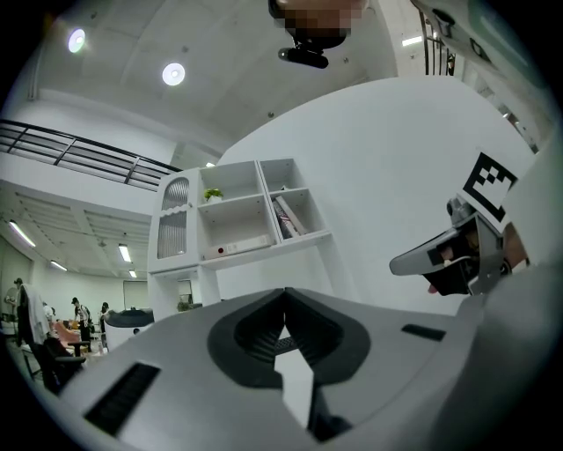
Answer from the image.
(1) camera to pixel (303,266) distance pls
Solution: approx. 1.071 m
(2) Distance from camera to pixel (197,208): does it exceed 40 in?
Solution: nope
